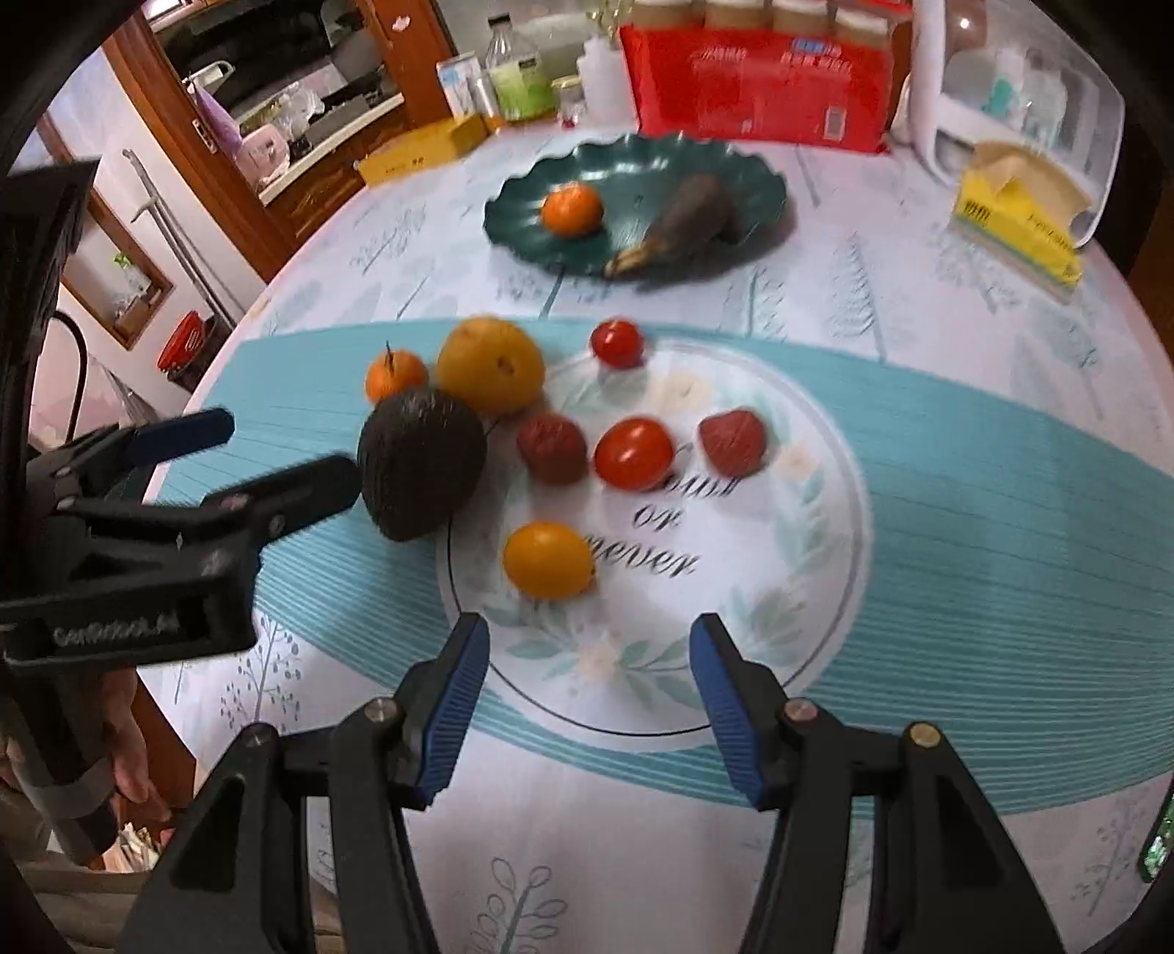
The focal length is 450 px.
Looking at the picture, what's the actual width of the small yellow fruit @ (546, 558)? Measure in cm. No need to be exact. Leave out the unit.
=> 4
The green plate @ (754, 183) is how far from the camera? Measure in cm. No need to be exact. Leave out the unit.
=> 28
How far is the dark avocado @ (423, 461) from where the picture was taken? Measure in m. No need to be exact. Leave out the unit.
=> 0.18
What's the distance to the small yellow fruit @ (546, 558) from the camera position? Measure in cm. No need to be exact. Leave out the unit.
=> 17
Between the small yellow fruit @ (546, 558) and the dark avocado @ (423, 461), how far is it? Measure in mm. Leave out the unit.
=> 66
